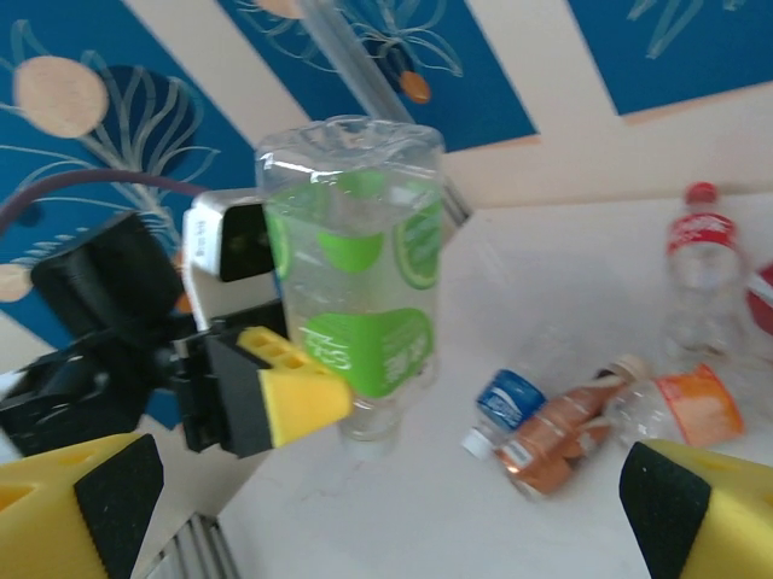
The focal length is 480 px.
**Question:** Looking down the gripper's axis, how far ahead of the tips is the blue-labelled bottle (mm)? Reply in plain English.
**Answer:** The gripper's remaining advance to be level with the blue-labelled bottle is 297 millimeters.

**Question:** In this wrist-cam shot, is the blue-labelled bottle on the left or the right side of the fingers? Reply in plain English.
**Answer:** Relative to the gripper, the blue-labelled bottle is on the right.

**Question:** Euclidean distance, fingertips → the lime-green label (mm)? Reply in plain English.
**Answer:** Distance from the claw tips to the lime-green label is estimated at 93 millimeters.

